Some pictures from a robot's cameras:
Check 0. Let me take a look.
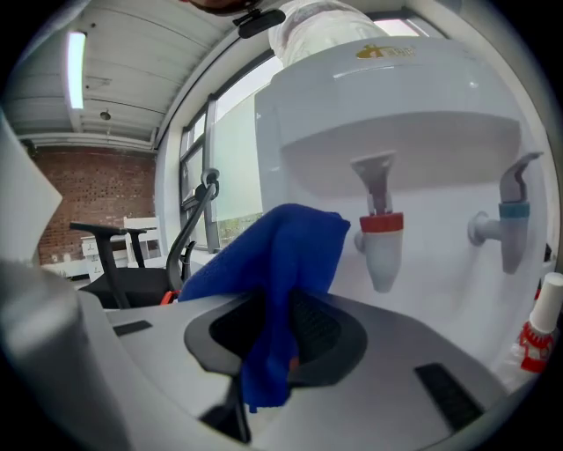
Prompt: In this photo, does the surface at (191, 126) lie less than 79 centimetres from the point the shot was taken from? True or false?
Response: false

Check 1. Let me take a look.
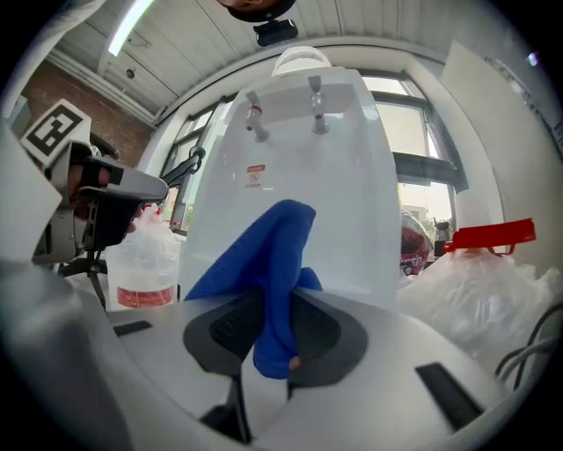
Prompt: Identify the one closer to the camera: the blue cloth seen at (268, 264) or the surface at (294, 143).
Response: the blue cloth seen at (268, 264)

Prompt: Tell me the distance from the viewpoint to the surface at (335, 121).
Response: roughly 18.9 centimetres

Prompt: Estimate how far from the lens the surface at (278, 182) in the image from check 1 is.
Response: roughly 19.5 centimetres

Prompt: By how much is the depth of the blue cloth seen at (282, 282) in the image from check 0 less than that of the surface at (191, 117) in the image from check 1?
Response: 184.5 centimetres

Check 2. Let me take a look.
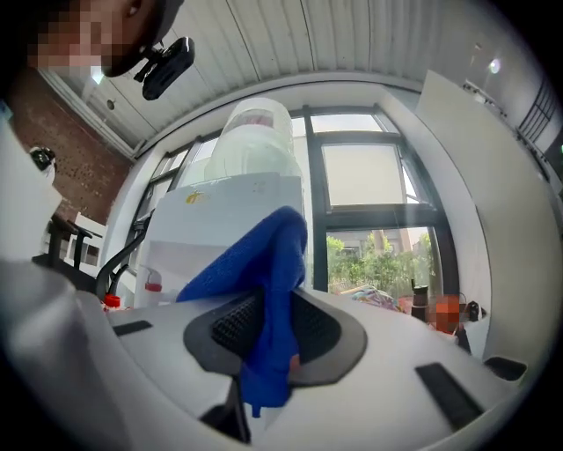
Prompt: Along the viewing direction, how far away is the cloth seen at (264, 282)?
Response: roughly 9.7 centimetres

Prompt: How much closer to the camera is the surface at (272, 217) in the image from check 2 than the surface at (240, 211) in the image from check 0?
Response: 111.6 centimetres

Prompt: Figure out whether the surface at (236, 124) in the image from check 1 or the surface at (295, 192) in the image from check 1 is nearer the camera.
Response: the surface at (295, 192) in the image from check 1

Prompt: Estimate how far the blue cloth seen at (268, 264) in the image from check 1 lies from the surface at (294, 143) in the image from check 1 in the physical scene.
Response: roughly 19.6 centimetres

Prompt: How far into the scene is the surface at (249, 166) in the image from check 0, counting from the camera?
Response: roughly 110.7 centimetres

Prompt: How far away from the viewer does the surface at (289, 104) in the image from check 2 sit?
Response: roughly 134.3 centimetres

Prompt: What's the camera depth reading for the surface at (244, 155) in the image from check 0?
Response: roughly 113.8 centimetres

